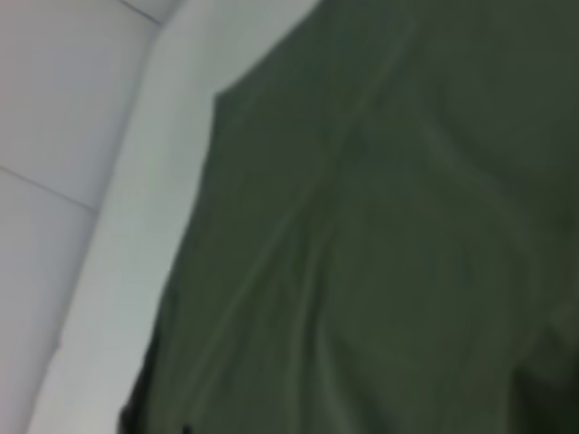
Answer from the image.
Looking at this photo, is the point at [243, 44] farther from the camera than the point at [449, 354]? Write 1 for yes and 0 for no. 1
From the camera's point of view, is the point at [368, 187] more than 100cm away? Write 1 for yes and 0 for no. 0
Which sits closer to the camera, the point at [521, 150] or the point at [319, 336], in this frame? Checking the point at [521, 150] against the point at [319, 336], the one with less depth is the point at [521, 150].
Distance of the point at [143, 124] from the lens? The camera's distance to the point at [143, 124] comes out to 112.1cm.
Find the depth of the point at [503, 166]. From the viewpoint of this photo, the point at [503, 166] is 37.9cm away.
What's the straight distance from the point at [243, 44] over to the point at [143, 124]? In the real scene, the point at [243, 44] and the point at [143, 124] are separated by 30.8cm, point to point.
